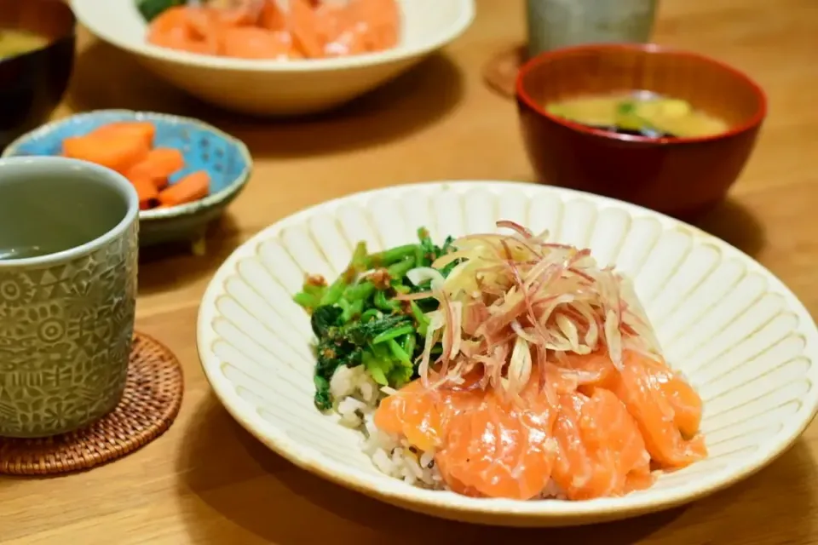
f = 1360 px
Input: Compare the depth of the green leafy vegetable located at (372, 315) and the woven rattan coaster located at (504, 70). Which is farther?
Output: the woven rattan coaster
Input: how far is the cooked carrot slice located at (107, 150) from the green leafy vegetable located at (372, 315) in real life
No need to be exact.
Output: about 16 cm
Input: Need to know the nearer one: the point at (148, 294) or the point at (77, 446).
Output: the point at (77, 446)
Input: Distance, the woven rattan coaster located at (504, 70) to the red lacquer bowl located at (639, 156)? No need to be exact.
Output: about 24 cm
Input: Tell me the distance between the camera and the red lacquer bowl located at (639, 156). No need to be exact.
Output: about 59 cm
